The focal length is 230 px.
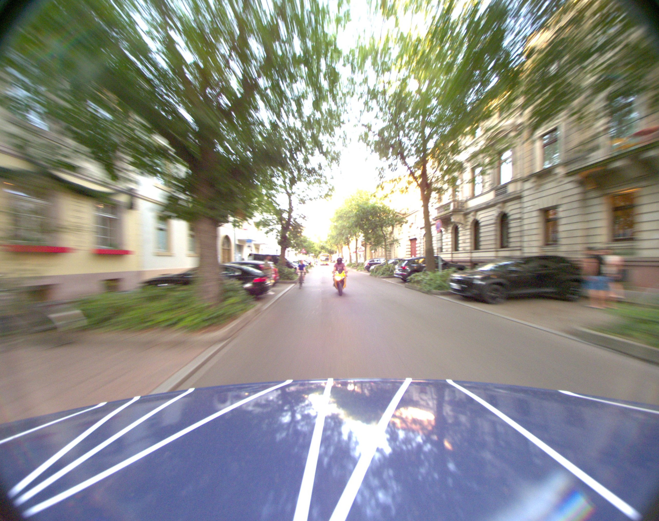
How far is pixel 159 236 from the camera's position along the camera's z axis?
1257cm

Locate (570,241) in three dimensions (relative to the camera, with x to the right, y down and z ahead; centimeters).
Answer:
(1067, -96, 1028)

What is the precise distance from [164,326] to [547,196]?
1600 cm

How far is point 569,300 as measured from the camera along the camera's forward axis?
7.55 m

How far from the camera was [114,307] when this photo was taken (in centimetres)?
468

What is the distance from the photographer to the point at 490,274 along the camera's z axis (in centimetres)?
809

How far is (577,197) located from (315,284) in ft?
45.7

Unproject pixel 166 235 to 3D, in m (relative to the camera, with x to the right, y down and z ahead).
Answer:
(-9.20, -1.54, 12.93)

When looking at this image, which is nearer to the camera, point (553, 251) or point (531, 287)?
point (531, 287)

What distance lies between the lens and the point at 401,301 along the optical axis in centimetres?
913

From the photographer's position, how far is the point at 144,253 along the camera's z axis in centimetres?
1114

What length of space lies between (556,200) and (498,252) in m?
4.60

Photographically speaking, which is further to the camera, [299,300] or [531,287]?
[299,300]

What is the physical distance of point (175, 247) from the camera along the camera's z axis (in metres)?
13.5

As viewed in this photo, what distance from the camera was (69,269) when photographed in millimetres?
7833

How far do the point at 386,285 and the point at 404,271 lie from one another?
1506 millimetres

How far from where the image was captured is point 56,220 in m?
7.49

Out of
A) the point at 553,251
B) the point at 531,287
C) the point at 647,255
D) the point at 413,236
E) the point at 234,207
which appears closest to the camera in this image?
the point at 234,207

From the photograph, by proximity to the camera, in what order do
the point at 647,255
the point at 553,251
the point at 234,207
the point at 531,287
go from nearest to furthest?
the point at 234,207
the point at 531,287
the point at 647,255
the point at 553,251

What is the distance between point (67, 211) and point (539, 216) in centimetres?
1991

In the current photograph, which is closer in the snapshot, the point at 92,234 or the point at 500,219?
the point at 92,234

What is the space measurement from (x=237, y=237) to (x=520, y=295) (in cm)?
2247

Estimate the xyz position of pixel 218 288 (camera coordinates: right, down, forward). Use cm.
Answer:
(-267, 60, 548)
